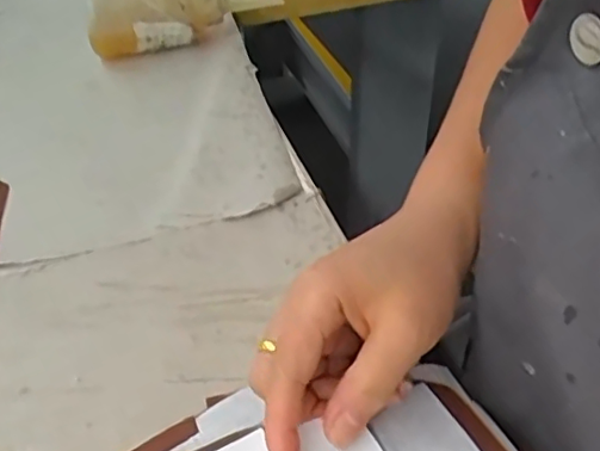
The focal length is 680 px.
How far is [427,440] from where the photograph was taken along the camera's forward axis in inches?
11.19

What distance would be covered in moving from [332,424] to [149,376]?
9.9 centimetres

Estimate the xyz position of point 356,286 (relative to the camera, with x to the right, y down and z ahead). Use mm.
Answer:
(22, 25, 278)

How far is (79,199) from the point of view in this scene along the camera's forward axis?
43.5 cm

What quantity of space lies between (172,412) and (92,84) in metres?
0.333

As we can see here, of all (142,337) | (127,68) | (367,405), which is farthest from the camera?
(127,68)

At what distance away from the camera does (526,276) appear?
0.761ft

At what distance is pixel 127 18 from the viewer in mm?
526

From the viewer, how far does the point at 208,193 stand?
0.424 meters

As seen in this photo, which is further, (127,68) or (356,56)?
(356,56)

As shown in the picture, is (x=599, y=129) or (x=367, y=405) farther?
(x=367, y=405)

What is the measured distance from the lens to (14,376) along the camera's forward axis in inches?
12.75

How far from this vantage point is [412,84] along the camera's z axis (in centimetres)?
104.7

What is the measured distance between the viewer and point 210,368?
0.328 metres

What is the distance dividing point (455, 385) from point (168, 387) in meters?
0.132

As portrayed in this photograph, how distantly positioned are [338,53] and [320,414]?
755mm

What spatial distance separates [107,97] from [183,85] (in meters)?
0.061

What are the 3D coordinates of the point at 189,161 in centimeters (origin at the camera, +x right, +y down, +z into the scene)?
(-7.4, -4.3, 45.1)

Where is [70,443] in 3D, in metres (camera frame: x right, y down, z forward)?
(-0.103, 0.098, 0.301)

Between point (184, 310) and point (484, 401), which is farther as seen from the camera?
point (184, 310)

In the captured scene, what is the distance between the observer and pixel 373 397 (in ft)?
0.884

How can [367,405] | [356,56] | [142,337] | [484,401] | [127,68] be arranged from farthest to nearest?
[356,56] → [127,68] → [142,337] → [484,401] → [367,405]

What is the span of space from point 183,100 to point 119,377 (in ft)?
0.847
